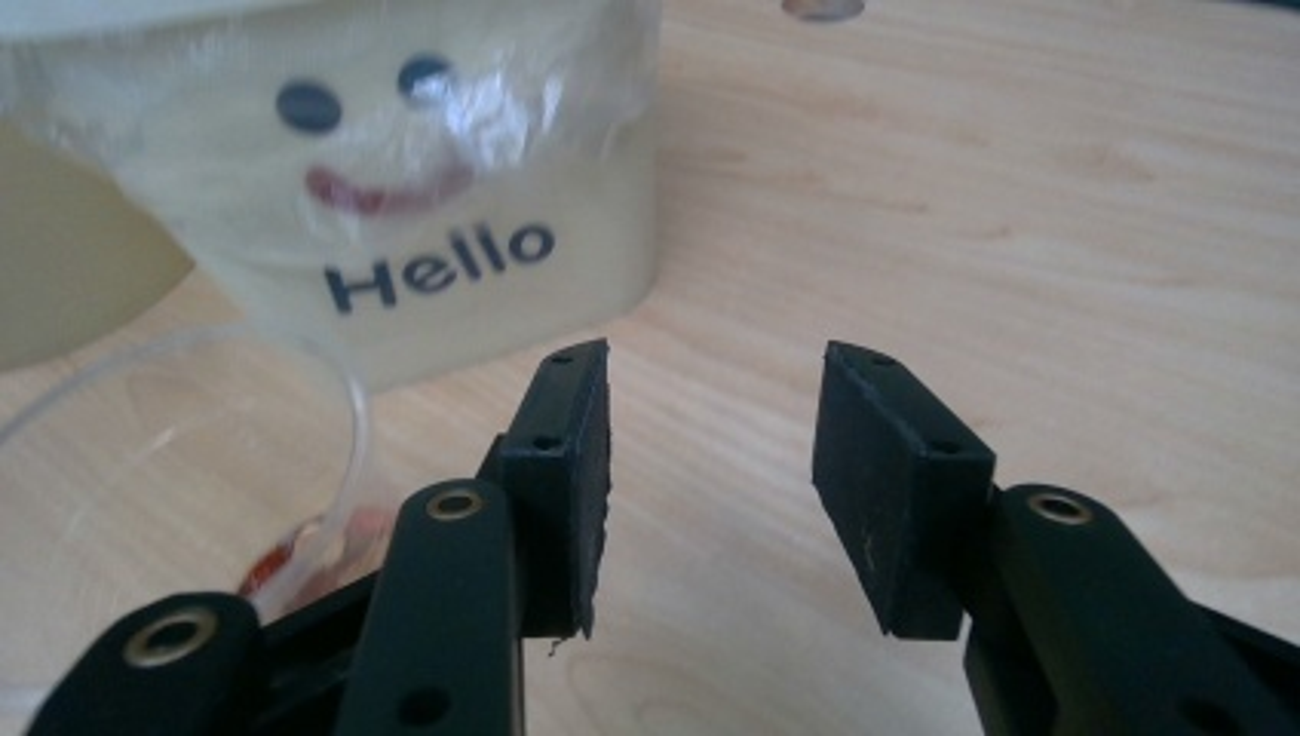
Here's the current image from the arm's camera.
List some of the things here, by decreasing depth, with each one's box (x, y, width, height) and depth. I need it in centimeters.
beige round container: [0, 123, 190, 248]; 25.9 cm
clear plastic cup: [0, 325, 389, 402]; 22.4 cm
cream container with smiley: [0, 0, 659, 389]; 17.8 cm

